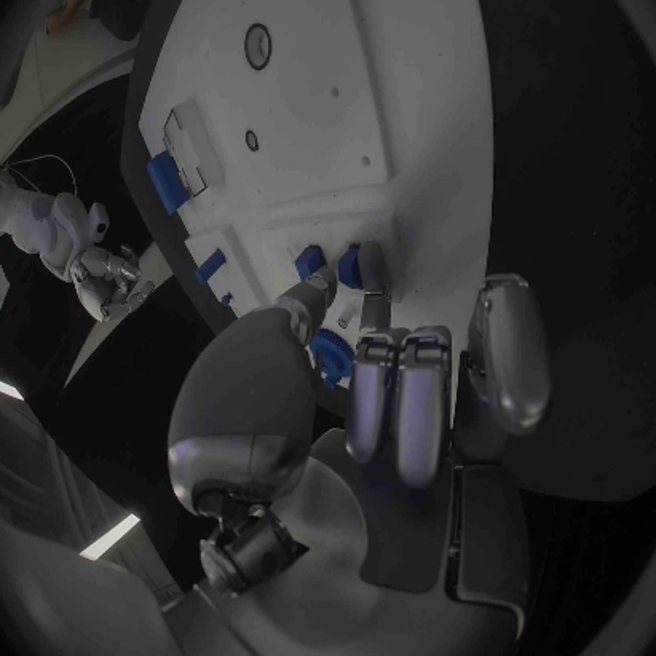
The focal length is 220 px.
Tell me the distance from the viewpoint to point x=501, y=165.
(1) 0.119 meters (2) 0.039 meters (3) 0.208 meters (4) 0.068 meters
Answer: (4) 0.068 meters
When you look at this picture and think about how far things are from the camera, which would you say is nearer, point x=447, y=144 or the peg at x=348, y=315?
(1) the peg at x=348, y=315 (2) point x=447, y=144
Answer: (2) point x=447, y=144
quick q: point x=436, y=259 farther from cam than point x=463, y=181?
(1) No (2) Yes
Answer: (2) Yes
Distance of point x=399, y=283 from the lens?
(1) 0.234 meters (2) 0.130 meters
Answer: (2) 0.130 meters
